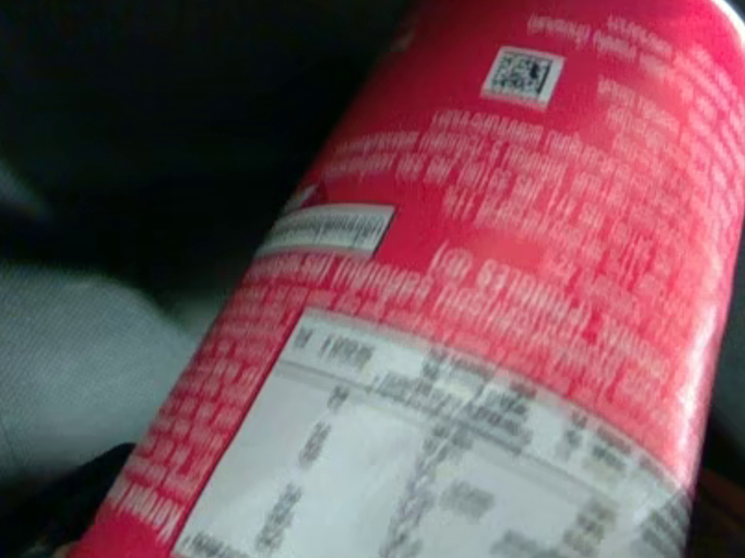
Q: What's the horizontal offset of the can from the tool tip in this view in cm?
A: 0.4 centimeters to the right
